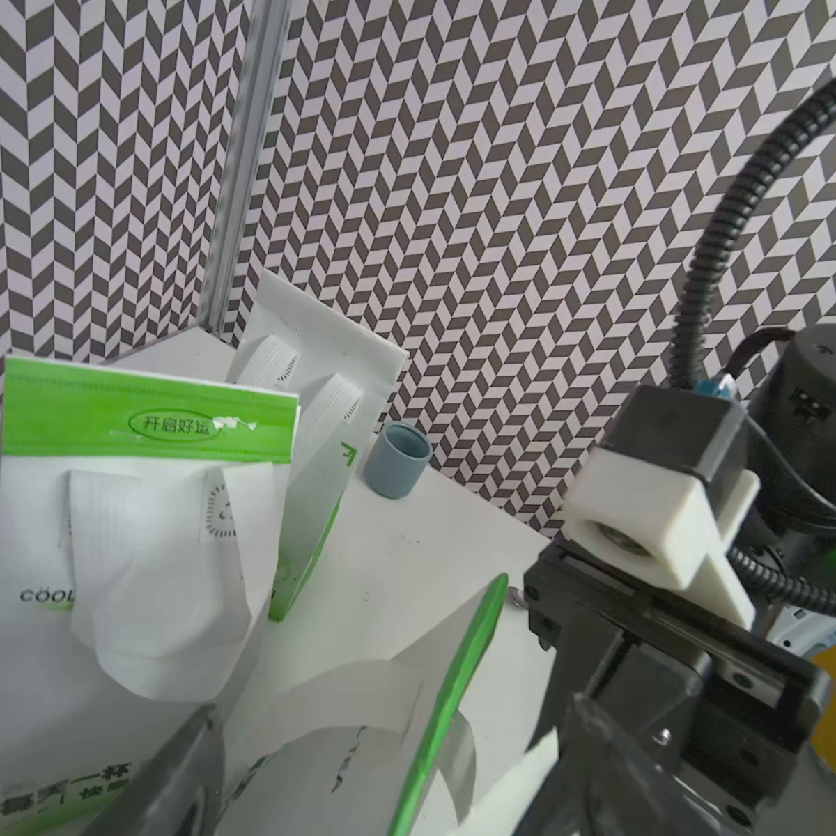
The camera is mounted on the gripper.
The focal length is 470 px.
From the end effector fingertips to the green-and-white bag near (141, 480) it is 14 cm.
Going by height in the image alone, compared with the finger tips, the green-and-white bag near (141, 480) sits higher.
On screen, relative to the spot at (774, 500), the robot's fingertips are lower.
